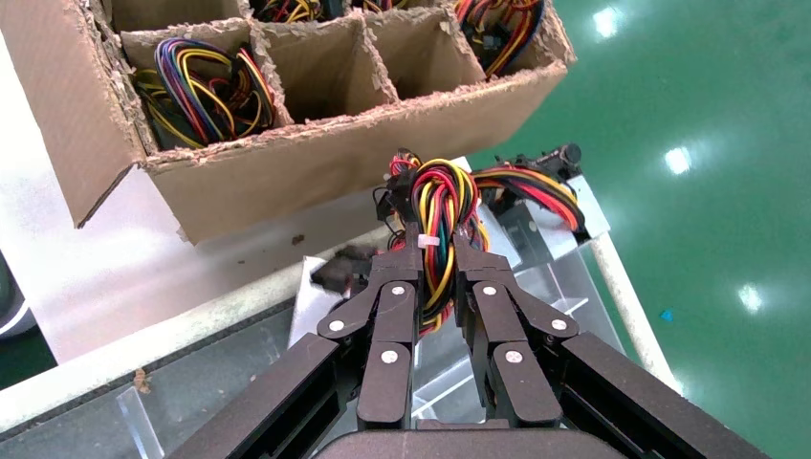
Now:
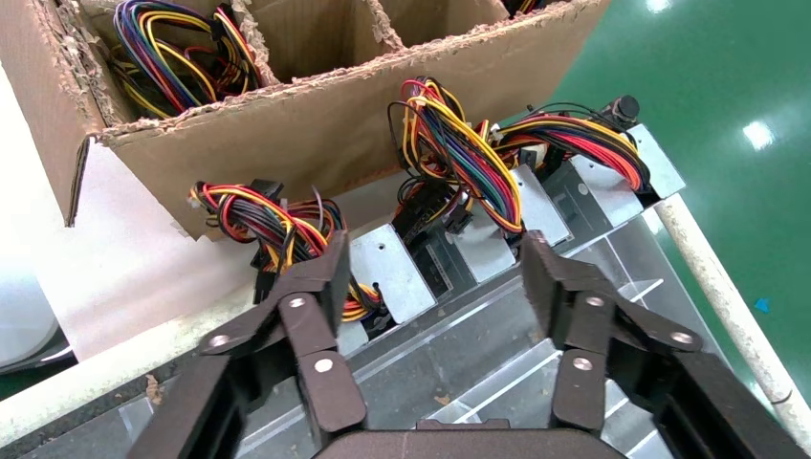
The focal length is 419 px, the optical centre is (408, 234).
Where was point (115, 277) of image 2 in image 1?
[93, 269]
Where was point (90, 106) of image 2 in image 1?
[135, 136]
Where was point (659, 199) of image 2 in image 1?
[590, 238]
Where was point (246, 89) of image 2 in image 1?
[259, 120]
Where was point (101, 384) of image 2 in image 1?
[107, 374]
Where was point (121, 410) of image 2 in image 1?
[113, 398]
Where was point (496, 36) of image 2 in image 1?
[475, 98]
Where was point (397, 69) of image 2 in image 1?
[394, 120]
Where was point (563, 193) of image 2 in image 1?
[516, 226]
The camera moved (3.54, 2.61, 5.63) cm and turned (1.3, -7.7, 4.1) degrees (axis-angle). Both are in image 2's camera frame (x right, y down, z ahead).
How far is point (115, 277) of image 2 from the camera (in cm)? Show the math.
Match in image 1: (93, 269)
Lens distortion: small
With the camera's turn undone = (93, 269) rotated by (-1.3, 7.7, -4.1) degrees = (176, 294)
Parallax in x = 176 - 115 = 61 px
Pixels from centre = 176 - 408 = -232 px
Depth = (focal length × move right - pixels from centre × move ahead) / parallax = (419 × 3.54 - (-232) × 5.63) / 61 = (1483.26 - (-1306.16)) / 61 = 2789.42 / 61 = 45.7 cm
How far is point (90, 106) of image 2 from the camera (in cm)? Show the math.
Match in image 1: (135, 136)
Lens distortion: small
With the camera's turn undone = (135, 136) rotated by (-1.3, 7.7, -4.1) degrees = (205, 169)
Parallax in x = 205 - 90 = 115 px
Pixels from centre = 205 - 408 = -203 px
Depth = (focal length × move right - pixels from centre × move ahead) / parallax = (419 × 3.54 - (-203) × 5.63) / 115 = (1483.26 - (-1142.89)) / 115 = 2626.15 / 115 = 22.8 cm
